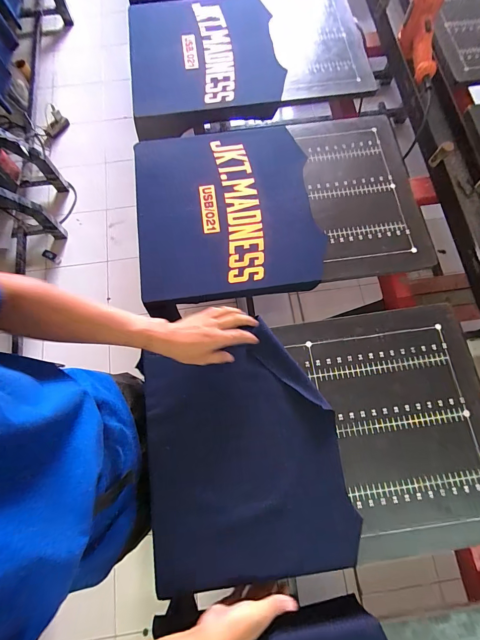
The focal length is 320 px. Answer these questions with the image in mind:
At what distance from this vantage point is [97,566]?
0.500 meters

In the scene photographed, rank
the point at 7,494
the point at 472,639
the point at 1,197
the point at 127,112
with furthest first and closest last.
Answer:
the point at 127,112 → the point at 1,197 → the point at 472,639 → the point at 7,494

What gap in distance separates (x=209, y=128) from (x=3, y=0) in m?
1.351

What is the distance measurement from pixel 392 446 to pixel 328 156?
628 mm

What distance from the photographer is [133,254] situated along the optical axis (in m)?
1.705

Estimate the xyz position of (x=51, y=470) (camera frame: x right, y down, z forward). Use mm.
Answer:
(-196, 157, 330)

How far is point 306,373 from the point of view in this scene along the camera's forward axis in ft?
1.902

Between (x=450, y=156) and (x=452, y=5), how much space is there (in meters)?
0.597

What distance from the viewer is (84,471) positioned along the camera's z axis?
0.390 meters

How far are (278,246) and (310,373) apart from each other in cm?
27.0

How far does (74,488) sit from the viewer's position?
363mm

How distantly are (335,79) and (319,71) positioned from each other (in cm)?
4.9

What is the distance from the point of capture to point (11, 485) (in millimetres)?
275

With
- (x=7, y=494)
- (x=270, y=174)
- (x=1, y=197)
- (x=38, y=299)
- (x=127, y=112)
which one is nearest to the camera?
(x=7, y=494)

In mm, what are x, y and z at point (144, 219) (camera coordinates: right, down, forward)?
(-207, -219, 689)

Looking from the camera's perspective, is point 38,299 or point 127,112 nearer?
point 38,299

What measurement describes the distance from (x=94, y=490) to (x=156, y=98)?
3.446ft

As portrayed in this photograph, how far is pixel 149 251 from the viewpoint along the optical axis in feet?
2.194

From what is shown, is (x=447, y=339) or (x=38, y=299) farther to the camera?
(x=447, y=339)

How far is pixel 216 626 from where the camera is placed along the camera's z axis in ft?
1.432

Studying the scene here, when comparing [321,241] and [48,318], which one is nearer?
[48,318]

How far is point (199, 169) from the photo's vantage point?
0.740 metres

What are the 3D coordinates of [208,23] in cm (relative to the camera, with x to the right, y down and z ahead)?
(-9.0, -84.9, 90.8)
